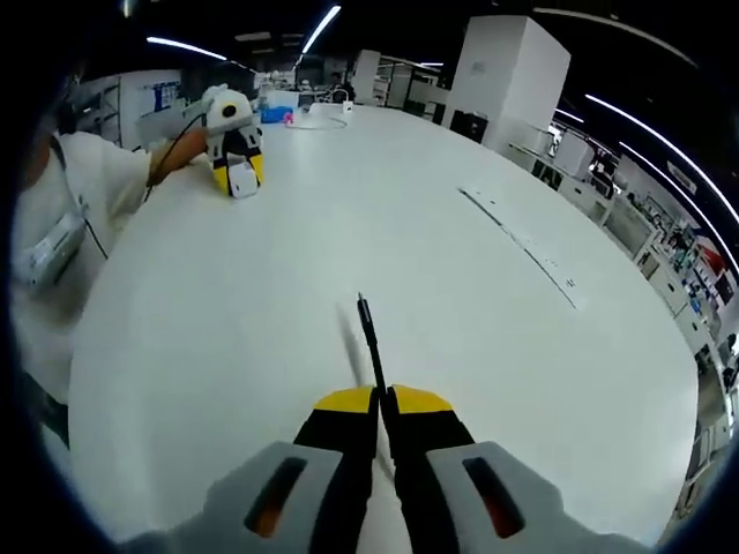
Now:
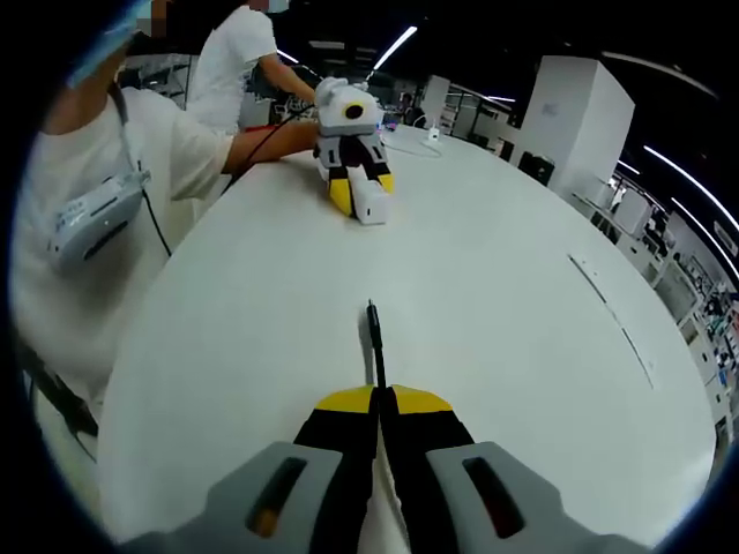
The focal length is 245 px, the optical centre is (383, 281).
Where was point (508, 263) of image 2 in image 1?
[367, 204]
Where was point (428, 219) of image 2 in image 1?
[297, 183]
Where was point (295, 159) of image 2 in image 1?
[202, 160]
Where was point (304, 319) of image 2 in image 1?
[180, 273]
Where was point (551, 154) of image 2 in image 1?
[483, 109]
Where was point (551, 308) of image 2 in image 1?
[408, 235]
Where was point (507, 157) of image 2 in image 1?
[439, 119]
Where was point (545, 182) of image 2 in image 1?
[479, 139]
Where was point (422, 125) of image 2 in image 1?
[353, 100]
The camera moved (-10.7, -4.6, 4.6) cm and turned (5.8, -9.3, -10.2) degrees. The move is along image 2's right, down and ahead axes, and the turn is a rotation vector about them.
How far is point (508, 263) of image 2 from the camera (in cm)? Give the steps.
In image 1: (367, 204)
Lens distortion: too large to triangulate
Estimated depth ≈ 27.2 cm
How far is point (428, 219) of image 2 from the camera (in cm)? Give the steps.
In image 1: (297, 183)
Lens distortion: too large to triangulate
Estimated depth ≈ 31.1 cm
